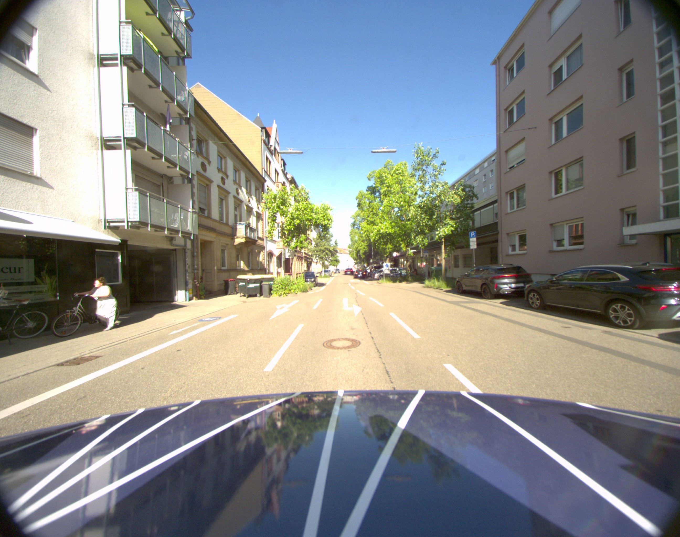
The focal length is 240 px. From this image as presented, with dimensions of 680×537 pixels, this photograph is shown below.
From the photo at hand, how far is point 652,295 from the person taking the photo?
5.09 meters

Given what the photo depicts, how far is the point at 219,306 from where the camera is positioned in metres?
11.9

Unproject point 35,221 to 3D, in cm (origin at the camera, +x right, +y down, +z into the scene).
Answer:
(-802, -129, 626)

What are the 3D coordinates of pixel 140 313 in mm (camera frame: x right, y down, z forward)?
(-8170, 1745, 9731)

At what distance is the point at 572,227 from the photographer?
13.2 m

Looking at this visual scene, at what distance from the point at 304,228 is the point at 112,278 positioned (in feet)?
36.6

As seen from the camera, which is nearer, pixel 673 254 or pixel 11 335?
pixel 11 335

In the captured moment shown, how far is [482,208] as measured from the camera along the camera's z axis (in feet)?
73.5

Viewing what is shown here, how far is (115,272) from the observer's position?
8.72 metres

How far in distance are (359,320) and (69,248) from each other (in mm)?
9023

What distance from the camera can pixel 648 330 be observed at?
19.1ft

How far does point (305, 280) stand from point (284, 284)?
619 centimetres

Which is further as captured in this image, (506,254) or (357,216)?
(357,216)

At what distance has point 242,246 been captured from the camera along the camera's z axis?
63.4 ft

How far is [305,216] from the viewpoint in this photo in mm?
16215

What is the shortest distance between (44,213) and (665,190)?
19.5 m

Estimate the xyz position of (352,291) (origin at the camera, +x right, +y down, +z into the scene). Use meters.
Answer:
(0.84, 1.46, 17.24)

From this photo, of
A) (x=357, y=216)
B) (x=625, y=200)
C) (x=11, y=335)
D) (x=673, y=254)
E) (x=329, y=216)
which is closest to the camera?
(x=11, y=335)

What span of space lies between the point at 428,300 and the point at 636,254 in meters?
7.63

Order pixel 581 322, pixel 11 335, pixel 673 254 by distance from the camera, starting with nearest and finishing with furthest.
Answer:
pixel 11 335
pixel 581 322
pixel 673 254

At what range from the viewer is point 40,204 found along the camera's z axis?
6524mm

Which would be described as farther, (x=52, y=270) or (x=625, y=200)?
(x=625, y=200)

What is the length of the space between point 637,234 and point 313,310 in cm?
1159
